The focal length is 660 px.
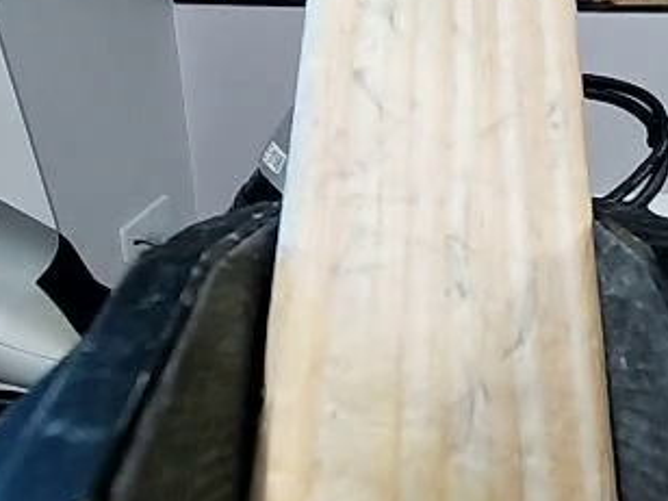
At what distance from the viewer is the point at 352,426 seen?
7.4 centimetres

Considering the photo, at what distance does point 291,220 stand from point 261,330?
14 millimetres

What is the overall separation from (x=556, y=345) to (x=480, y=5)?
4.7cm

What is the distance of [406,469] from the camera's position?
7.2 cm

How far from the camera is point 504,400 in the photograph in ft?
0.237

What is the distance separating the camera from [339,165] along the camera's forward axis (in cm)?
8.4

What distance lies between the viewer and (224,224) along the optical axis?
8.5cm

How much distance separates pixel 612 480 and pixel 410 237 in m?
0.035

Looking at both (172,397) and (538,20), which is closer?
(172,397)

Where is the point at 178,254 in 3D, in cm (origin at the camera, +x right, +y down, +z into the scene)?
(-1.7, 0.0, 7.7)

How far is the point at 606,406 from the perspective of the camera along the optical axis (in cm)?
7.3

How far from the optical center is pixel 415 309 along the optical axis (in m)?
0.077

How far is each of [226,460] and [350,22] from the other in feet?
0.189

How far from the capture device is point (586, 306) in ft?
0.245

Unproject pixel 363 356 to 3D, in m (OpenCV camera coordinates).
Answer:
(0.004, 0.012, 0.076)

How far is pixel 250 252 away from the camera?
0.081 m

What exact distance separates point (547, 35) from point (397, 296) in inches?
1.63

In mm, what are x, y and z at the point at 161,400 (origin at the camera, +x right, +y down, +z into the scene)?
(-15, 13, 61)
